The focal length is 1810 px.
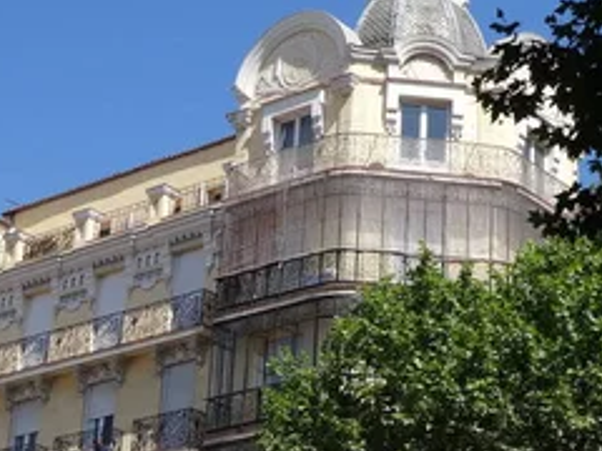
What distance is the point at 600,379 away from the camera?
2837 centimetres

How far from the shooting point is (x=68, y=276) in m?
46.3

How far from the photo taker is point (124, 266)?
45059 millimetres

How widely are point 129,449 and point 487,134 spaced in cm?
1118

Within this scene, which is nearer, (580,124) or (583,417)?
(580,124)

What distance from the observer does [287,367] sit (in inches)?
1366

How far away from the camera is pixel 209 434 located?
133 feet

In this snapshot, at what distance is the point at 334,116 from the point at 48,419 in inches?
418

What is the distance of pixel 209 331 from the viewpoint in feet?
137

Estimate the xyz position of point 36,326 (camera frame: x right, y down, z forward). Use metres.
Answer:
(-6.72, 2.59, 46.93)

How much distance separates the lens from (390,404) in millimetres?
30663

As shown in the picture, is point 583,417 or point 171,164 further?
point 171,164

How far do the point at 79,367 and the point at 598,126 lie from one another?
32.1 m

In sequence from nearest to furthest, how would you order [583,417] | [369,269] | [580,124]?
[580,124]
[583,417]
[369,269]

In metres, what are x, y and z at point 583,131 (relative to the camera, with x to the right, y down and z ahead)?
(2.18, -0.73, 13.92)

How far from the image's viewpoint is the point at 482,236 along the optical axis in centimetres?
4008

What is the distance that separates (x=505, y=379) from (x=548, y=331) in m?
1.52

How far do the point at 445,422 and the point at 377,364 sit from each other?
102 inches

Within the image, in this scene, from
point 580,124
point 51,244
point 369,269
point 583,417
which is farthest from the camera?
point 51,244

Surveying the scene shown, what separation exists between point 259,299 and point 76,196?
965 cm

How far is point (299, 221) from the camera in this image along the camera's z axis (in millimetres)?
40772

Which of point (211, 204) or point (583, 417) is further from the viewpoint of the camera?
point (211, 204)

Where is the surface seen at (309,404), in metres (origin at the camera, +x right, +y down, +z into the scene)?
(0.16, 3.17, 32.14)
